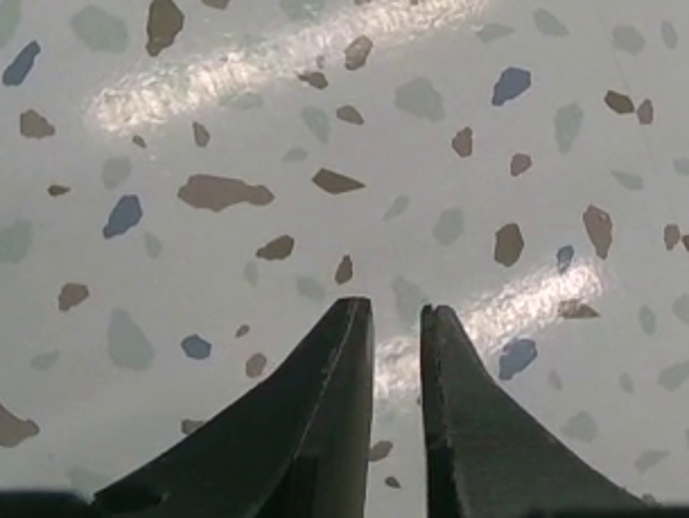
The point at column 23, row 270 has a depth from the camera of 29.0 centimeters.
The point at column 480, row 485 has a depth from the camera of 7.6 centimeters.
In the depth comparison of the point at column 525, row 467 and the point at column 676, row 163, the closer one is the point at column 525, row 467.
